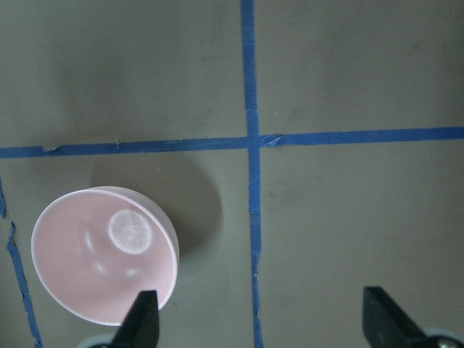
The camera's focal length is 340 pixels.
Q: Are my fingertips within 60 cm of the small pink bowl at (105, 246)? (Y/N)
A: Y
